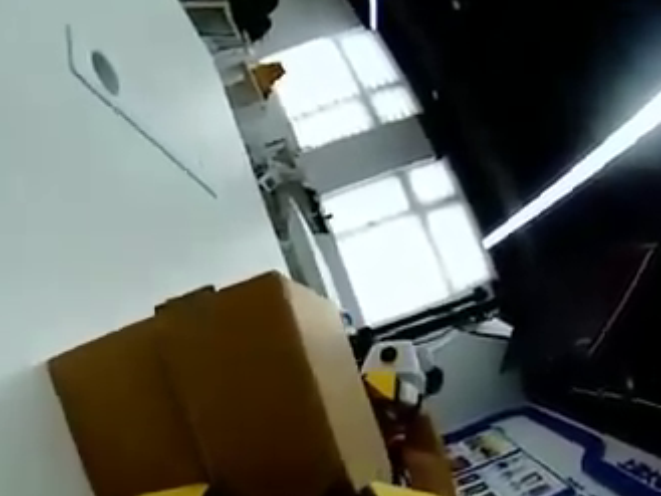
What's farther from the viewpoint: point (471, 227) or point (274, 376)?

Point (471, 227) lies farther out.

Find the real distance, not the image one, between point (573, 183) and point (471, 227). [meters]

Straight line: 2.7 metres.

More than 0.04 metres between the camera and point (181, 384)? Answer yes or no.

yes

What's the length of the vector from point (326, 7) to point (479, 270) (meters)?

Around 4.4 metres, point to point.

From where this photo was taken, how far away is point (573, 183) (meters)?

Estimated at 2.7 metres.

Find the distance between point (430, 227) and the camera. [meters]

5.3 metres from the camera.

